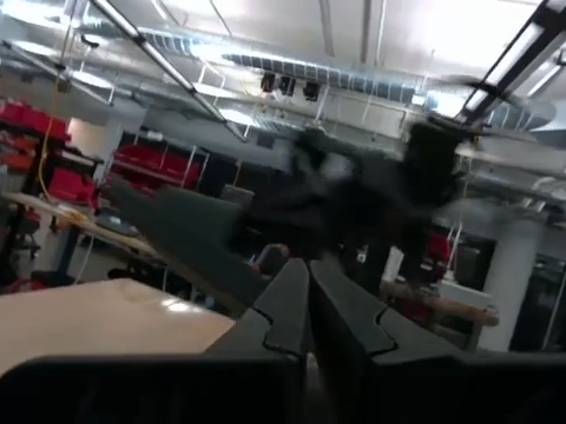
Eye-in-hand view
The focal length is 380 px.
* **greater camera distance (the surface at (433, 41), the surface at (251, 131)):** the surface at (251, 131)
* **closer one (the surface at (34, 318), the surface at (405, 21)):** the surface at (34, 318)
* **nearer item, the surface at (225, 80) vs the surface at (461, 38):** the surface at (461, 38)
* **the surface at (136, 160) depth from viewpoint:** 5.1 meters
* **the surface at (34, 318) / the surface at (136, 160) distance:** 5.1 meters
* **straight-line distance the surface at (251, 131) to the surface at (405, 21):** 2.5 meters
